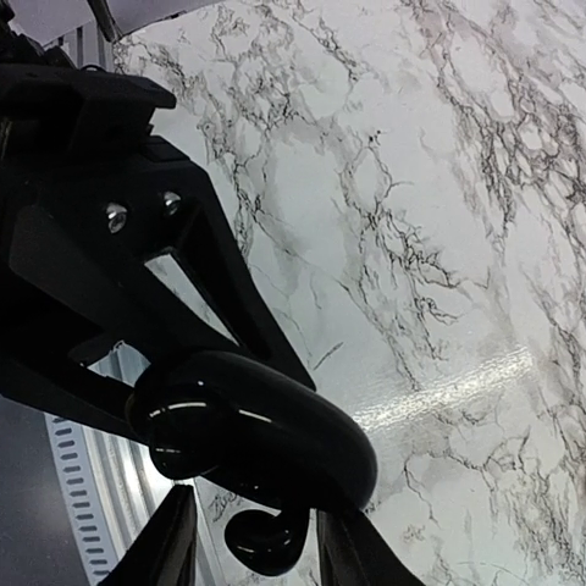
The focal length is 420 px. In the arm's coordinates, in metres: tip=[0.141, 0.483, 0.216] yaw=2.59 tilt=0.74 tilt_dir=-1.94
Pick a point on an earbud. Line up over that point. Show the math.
Earbud: pixel (266, 542)
Spot straight below the gripper: (259, 503)
Error right in the image: about 0.004 m
Error up in the image: about -0.006 m
Image right, in the arm's axes = (cos(yaw), sin(yaw)) = (cos(2.59), sin(2.59)) = (-0.852, 0.524)
Image up, in the arm's axes = (-sin(yaw), cos(yaw)) = (-0.524, -0.852)
Move = error right * image right + error up * image up = 0.004 * (-0.852, 0.524) + (-0.006) * (-0.524, -0.852) = (0.000, 0.007) m
Target = tip + move = (0.141, 0.483) + (0.000, 0.007) = (0.141, 0.490) m
Distance to move = sqrt(0.000^2 + 0.007^2) = 0.007 m
Already lined up (within 0.02 m)? 0.007 < 0.02, so yes
